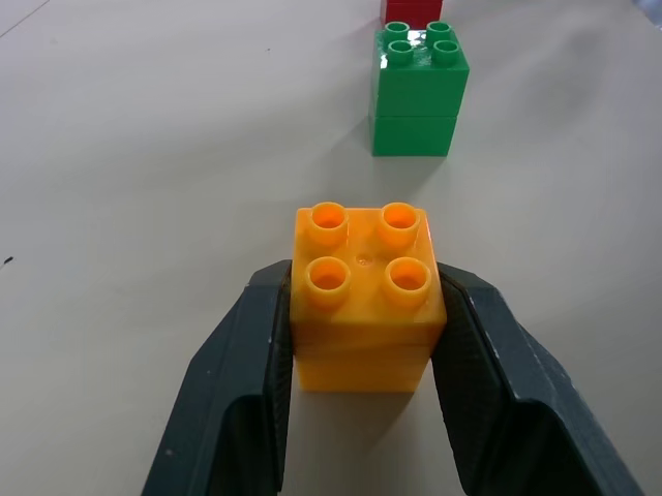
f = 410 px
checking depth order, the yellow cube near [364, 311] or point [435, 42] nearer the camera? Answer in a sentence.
The yellow cube near [364, 311] is closer to the camera.
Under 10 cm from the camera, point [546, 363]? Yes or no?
yes
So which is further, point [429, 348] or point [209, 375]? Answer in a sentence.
Point [429, 348] is further.
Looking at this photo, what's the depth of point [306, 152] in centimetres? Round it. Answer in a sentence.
I'd estimate 18 cm.
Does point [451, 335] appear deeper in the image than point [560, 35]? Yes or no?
no
